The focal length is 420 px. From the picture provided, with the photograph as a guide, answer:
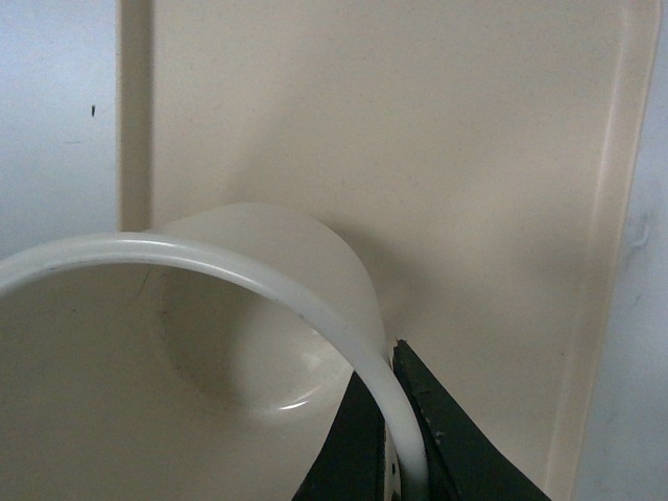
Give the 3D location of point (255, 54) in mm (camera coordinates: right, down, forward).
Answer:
(-33, -84, 173)

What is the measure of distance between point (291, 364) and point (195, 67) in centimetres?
12.8

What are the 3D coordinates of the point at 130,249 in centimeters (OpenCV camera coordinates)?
(-3.2, -0.1, 6.6)

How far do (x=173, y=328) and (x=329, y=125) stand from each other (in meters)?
0.105

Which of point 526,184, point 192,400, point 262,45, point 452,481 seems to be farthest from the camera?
point 526,184

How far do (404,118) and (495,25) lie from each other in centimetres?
5.7

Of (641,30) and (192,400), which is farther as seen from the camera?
(641,30)

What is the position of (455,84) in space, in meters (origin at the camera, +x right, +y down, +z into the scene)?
(0.054, -0.076, 0.184)

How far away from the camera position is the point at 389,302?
0.195 meters

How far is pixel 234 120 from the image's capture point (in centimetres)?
17.6

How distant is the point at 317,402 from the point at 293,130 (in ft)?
0.369

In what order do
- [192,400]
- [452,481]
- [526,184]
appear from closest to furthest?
[452,481]
[192,400]
[526,184]

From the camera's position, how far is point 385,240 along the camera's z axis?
0.625ft

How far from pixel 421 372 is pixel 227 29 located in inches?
6.23

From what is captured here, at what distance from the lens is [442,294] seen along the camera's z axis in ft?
0.651

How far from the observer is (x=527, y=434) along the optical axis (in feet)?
0.714

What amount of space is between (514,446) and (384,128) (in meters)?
0.176

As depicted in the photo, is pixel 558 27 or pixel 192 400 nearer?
pixel 192 400

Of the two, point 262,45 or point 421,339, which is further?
point 421,339

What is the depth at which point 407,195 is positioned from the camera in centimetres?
18.9

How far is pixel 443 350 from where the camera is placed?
0.204m

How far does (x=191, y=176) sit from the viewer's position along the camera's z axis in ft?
0.584

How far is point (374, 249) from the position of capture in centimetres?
19.0
